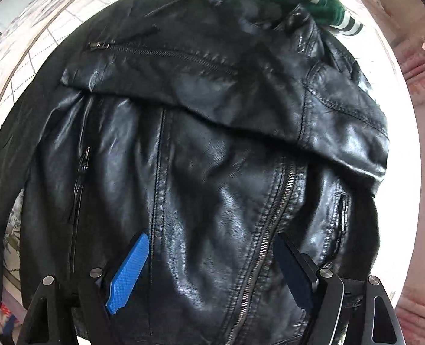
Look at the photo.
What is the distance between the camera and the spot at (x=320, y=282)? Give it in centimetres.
5.7 centimetres.
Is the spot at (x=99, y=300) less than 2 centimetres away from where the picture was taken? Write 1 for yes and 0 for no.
0
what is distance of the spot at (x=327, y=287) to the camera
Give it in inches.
2.0 inches.
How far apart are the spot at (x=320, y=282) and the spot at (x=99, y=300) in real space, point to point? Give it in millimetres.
86 millimetres.
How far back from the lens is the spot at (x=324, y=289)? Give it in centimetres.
5.2 centimetres.
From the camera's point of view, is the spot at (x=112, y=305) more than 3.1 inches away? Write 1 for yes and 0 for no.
0
